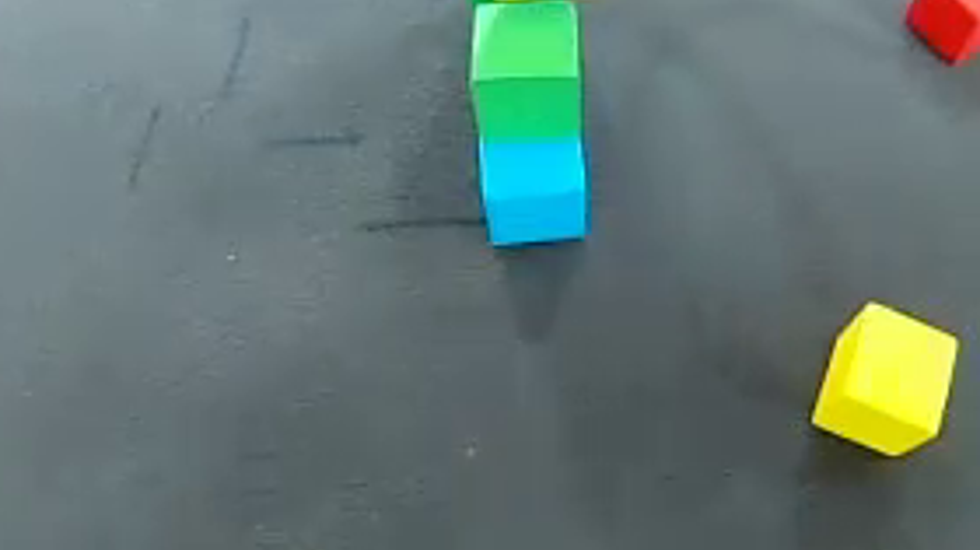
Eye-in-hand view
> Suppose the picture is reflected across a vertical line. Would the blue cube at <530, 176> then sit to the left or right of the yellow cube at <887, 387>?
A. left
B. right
B
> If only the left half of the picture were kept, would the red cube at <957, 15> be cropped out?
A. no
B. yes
B
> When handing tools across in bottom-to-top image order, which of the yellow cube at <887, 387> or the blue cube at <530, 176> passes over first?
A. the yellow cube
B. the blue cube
A
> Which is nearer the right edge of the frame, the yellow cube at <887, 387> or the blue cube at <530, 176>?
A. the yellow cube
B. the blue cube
A
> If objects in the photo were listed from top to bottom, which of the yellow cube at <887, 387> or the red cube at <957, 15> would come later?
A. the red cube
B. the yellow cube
B
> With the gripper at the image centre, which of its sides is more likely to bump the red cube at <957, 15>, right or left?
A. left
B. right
B
